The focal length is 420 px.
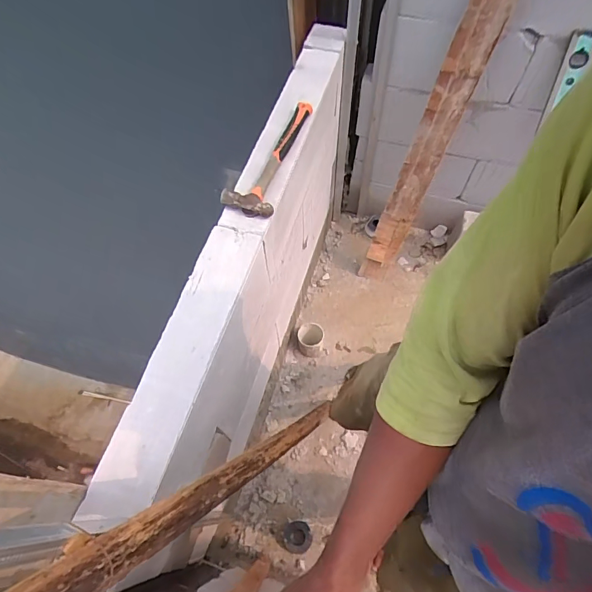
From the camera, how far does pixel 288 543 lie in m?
1.280

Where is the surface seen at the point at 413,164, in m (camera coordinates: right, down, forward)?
(0.375, -0.420, 1.340)

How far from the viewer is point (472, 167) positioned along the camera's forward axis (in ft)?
4.883

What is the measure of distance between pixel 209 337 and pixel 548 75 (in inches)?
46.04

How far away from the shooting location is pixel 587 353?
21.0 centimetres

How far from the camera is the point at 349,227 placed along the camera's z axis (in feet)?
6.229

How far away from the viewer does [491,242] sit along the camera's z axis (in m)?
0.307

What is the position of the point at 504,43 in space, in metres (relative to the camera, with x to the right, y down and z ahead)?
(0.515, -0.624, 1.038)

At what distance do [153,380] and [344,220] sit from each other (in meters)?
1.378

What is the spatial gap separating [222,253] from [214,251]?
1.5 centimetres

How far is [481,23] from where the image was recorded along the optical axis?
998 mm

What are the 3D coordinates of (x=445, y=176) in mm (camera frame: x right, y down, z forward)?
(547, -437, 1539)

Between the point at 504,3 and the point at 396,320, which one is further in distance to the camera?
the point at 396,320

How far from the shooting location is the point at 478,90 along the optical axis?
3.806 ft

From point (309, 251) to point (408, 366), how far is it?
102.6cm

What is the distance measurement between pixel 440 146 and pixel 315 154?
38.4 cm

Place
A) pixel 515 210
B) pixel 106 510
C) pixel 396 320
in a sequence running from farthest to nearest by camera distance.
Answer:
pixel 396 320
pixel 106 510
pixel 515 210

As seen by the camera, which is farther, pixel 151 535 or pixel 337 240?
pixel 337 240

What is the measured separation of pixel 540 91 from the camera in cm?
120.0

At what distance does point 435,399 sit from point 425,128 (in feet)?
3.572

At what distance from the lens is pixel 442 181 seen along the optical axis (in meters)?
1.556

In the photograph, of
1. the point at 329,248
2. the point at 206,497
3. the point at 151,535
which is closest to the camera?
the point at 151,535

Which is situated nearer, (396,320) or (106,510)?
(106,510)
